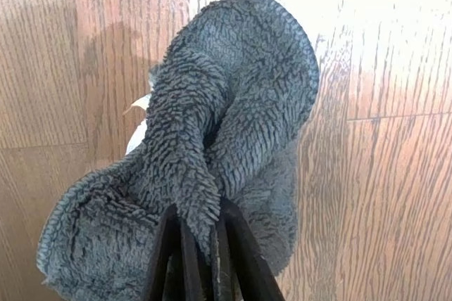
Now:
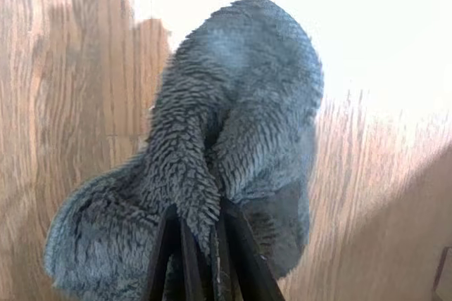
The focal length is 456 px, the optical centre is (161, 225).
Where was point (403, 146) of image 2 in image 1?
out of view
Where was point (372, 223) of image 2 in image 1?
out of view
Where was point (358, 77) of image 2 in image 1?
out of view
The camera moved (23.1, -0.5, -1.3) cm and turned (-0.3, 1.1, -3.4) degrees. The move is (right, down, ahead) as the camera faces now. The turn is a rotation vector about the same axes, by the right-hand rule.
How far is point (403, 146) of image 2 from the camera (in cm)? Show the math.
Same point in image 1: out of view, so can't triangulate
Depth: about 45.7 cm
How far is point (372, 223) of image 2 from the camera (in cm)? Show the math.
Same point in image 1: out of view, so can't triangulate
Depth: about 49.2 cm
